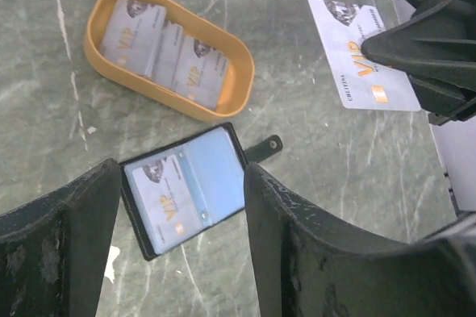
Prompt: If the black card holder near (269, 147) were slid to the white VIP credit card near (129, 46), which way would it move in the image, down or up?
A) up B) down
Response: A) up

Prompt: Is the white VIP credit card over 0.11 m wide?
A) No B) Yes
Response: A) No

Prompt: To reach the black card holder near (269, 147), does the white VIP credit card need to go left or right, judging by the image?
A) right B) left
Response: A) right

